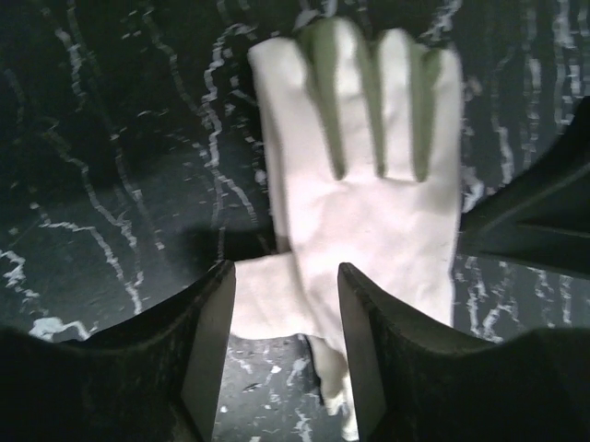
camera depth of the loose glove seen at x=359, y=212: 8.9 inches.
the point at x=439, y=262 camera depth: 10.4 inches.
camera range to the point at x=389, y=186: 9.2 inches.
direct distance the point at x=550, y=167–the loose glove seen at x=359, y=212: 5.3 inches.
